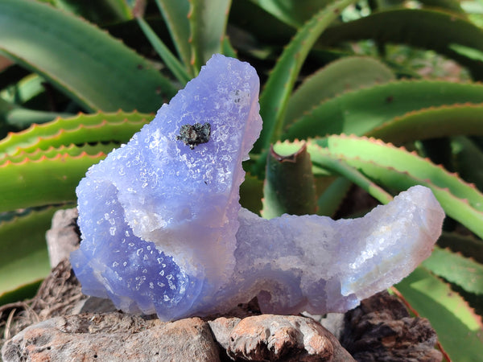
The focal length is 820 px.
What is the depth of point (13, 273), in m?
0.376
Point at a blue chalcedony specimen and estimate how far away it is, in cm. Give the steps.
Pixel: (219, 241)
Endpoints: (77, 190), (425, 257)
Apparent size = sqrt((425 - 77)^2 + (257 - 190)^2) = 354 px
True size ≈ 11.5 cm
Distance from the camera = focal length * true size / apparent size = 820 * 11.5 / 354 = 26.6 cm
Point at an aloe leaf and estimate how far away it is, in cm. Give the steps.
Pixel: (336, 83)
Endpoints: (286, 107), (382, 63)
Apparent size = sqrt((382 - 286)^2 + (107 - 63)^2) = 106 px
True size ≈ 6.4 cm
Distance from the camera = focal length * true size / apparent size = 820 * 6.4 / 106 = 49.5 cm
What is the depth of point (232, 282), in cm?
27.6
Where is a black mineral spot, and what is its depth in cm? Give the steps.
Pixel: (195, 134)
Endpoints: (176, 138), (210, 130)
Apparent size = sqrt((210 - 176)^2 + (138 - 130)^2) = 35 px
True size ≈ 1.1 cm
Distance from the camera = focal length * true size / apparent size = 820 * 1.1 / 35 = 25.8 cm
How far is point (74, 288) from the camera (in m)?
0.314
